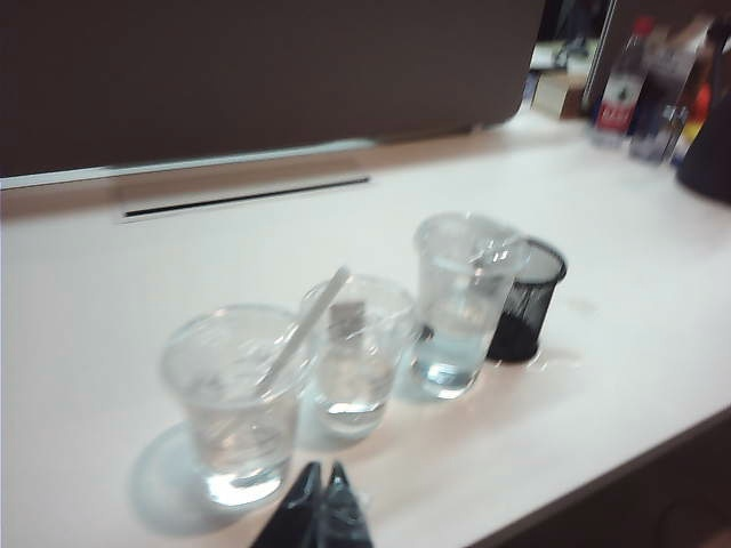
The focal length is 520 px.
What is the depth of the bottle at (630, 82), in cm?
93.3
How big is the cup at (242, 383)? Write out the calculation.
Physical size ≈ 13.6 cm
Endpoints: (214, 312), (281, 483)
Size in pixels = √((281 - 214)² + (483 - 312)²) = 184 px
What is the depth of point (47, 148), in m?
0.723
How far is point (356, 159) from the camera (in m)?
0.929
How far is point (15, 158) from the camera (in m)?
0.712
